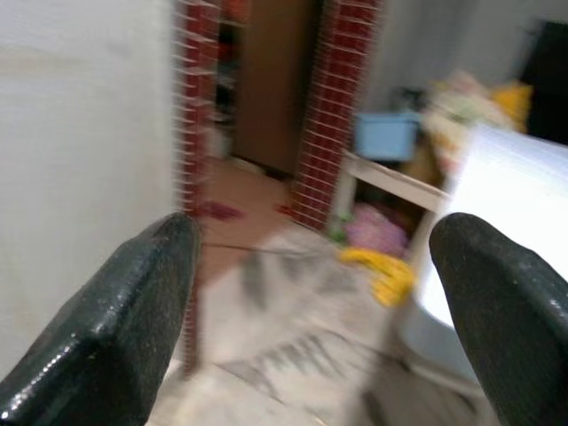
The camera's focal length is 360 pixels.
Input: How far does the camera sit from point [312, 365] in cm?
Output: 102.6
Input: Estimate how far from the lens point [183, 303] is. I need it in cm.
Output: 8.6
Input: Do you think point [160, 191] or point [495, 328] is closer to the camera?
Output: point [495, 328]
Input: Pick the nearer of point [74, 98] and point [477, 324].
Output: point [477, 324]
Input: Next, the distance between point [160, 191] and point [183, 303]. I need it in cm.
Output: 60.4
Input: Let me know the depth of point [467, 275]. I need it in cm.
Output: 8.2
